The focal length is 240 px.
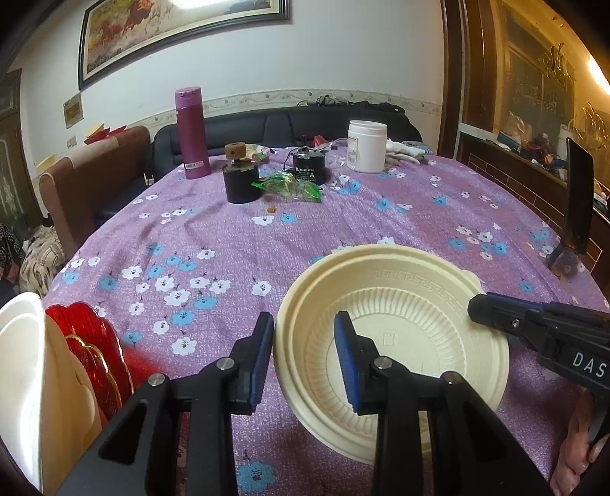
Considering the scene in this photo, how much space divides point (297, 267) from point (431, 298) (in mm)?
127

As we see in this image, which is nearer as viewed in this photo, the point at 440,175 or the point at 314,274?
the point at 314,274

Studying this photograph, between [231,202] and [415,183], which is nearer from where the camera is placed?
[231,202]

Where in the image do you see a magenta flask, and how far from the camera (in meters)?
(191, 132), 0.421 meters

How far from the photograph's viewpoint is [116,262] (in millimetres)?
217

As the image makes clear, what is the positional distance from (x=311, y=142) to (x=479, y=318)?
1.371 m

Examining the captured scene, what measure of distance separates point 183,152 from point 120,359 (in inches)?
19.36

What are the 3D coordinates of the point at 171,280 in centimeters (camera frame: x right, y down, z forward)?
(-13.8, 2.4, 21.5)

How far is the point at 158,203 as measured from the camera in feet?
1.201

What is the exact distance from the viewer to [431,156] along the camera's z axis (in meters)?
0.583

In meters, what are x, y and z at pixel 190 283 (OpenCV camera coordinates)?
(-0.112, 0.026, 0.212)

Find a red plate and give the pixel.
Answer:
(92, 343)

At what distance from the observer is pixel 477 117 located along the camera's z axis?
959 mm

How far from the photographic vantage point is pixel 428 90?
129.1cm

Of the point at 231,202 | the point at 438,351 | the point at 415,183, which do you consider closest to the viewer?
the point at 438,351

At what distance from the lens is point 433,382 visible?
67mm

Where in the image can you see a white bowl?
(23, 382)

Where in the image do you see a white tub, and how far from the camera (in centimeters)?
(367, 146), 42.5 centimeters

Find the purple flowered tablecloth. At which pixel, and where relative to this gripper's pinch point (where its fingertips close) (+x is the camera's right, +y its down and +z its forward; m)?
(229, 244), offset (-0.086, -0.049, 0.130)

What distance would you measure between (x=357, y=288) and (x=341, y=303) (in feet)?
0.056

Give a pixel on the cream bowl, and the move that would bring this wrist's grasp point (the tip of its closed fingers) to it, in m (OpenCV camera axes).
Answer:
[404,343], offset (0.072, 0.027, 0.017)

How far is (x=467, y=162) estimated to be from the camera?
1.102 metres

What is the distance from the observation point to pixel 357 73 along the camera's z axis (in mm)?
1252
